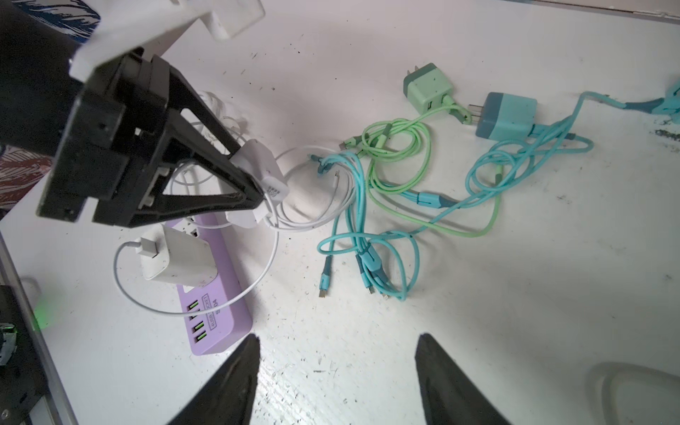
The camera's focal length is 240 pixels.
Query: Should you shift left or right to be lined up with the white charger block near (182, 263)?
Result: My answer: left.
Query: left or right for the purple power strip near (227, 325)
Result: Looks like left.
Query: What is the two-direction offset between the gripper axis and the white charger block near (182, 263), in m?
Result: Go 0.136 m left and 0.048 m down.
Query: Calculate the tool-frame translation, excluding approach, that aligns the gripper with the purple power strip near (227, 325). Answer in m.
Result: You'd move 0.104 m left and 0.107 m down.
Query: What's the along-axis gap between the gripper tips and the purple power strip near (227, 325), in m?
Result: 0.095 m more.
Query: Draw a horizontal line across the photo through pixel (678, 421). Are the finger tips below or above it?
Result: The finger tips appear above pixel (678, 421) in the photo.
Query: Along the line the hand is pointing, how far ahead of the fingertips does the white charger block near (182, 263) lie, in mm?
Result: 108 mm.
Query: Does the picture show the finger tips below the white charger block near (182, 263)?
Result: Yes.
